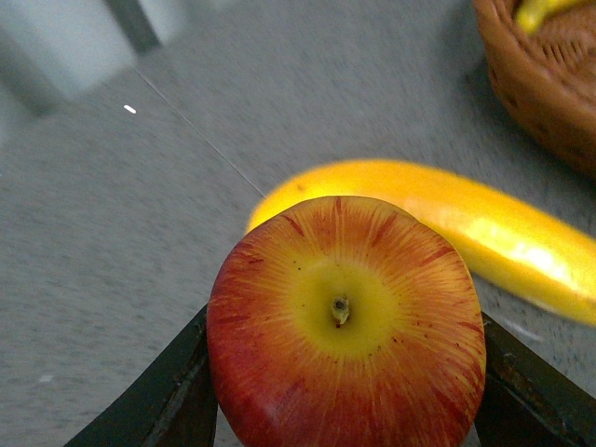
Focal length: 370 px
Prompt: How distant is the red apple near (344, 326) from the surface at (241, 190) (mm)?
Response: Looks like 182 millimetres.

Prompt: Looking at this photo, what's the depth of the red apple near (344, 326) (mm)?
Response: The camera is 73 millimetres from the red apple near (344, 326).

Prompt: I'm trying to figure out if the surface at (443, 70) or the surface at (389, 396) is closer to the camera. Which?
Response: The surface at (389, 396) is nearer the lens.

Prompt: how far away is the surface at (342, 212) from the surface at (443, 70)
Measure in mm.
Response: approx 236 millimetres

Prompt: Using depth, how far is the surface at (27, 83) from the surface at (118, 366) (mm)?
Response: Estimated: 270 millimetres.

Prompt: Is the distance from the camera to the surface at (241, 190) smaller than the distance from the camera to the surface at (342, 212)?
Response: Nope

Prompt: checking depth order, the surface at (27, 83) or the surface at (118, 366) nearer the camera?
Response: Closer: the surface at (118, 366)

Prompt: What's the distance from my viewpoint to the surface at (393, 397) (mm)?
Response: It's 64 millimetres away.

